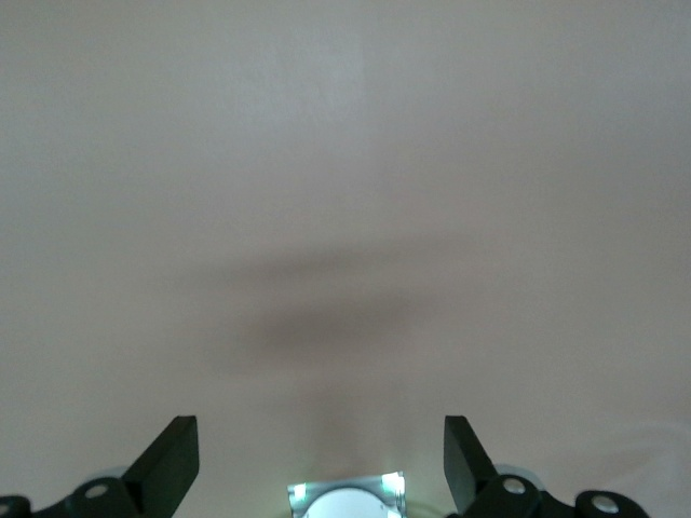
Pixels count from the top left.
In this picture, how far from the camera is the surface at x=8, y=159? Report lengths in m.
0.539m
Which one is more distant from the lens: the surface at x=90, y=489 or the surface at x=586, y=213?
The surface at x=586, y=213
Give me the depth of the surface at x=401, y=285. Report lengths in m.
0.615m
